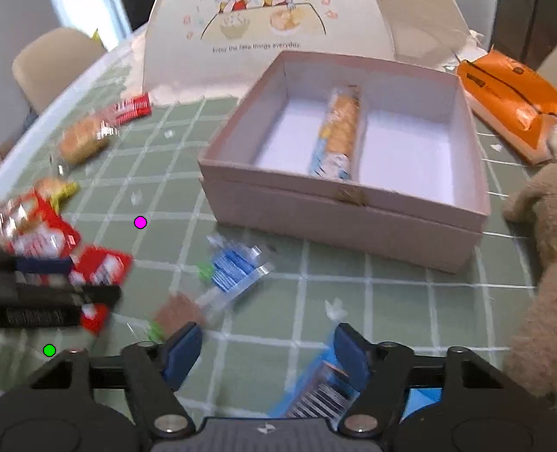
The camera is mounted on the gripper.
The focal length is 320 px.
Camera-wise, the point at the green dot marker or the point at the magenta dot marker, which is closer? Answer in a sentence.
The nearer one is the point at the green dot marker.
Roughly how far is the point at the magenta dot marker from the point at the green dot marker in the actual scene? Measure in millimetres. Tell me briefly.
About 144 millimetres.
